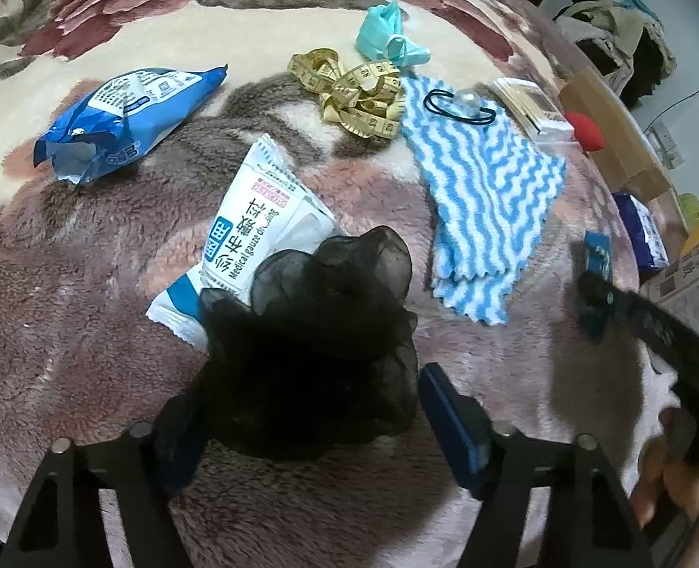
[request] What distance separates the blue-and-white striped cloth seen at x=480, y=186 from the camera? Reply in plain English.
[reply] The blue-and-white striped cloth seen at x=480, y=186 is at a depth of 17.3 cm.
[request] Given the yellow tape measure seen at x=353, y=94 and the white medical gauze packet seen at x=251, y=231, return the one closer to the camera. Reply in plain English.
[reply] Checking the yellow tape measure seen at x=353, y=94 against the white medical gauze packet seen at x=251, y=231, the one with less depth is the white medical gauze packet.
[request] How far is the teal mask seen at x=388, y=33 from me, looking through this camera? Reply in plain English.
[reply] The camera depth at the teal mask seen at x=388, y=33 is 16.2 cm.
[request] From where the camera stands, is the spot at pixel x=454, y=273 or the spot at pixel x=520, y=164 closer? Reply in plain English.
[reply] Between the spot at pixel x=454, y=273 and the spot at pixel x=520, y=164, the one closer to the camera is the spot at pixel x=454, y=273.
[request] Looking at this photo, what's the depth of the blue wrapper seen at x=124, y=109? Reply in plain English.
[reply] Seen from the camera, the blue wrapper seen at x=124, y=109 lies at a depth of 11.2 cm.
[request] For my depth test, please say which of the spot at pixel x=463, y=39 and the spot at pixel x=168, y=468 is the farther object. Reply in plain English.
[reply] Of the pair the spot at pixel x=463, y=39 and the spot at pixel x=168, y=468, the one farther out is the spot at pixel x=463, y=39.
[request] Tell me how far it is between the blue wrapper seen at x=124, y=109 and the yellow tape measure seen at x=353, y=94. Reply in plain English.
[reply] The straight-line distance between the blue wrapper seen at x=124, y=109 and the yellow tape measure seen at x=353, y=94 is 12.5 cm.
